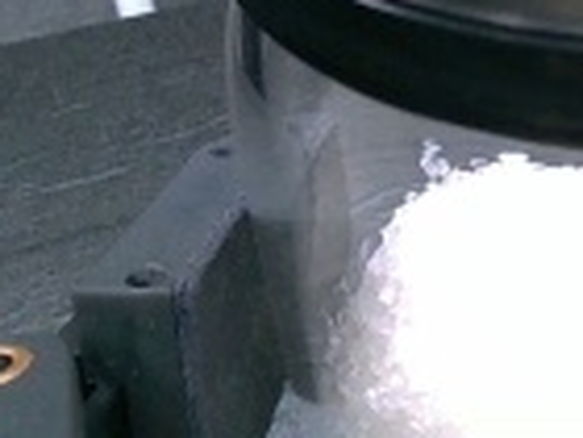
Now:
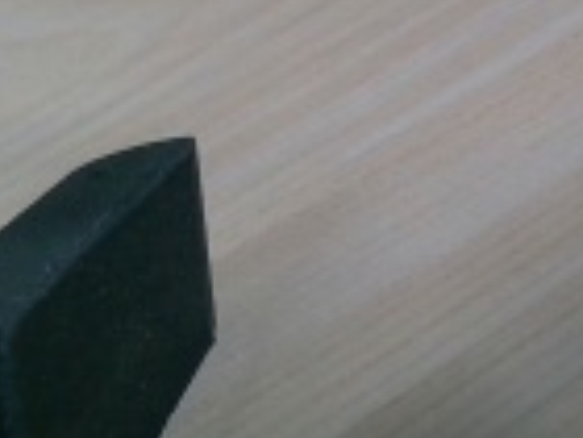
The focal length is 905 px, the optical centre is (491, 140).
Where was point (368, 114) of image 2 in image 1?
out of view
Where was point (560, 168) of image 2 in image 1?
out of view
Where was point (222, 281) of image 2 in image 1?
out of view
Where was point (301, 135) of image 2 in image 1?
out of view
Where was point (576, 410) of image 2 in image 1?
out of view
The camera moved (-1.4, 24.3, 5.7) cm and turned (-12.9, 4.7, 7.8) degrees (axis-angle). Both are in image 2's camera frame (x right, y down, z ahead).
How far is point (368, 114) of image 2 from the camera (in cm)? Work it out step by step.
In image 1: out of view, so can't triangulate
Estimated depth ≈ 14.1 cm
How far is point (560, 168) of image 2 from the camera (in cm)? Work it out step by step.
In image 1: out of view, so can't triangulate
Estimated depth ≈ 13.6 cm
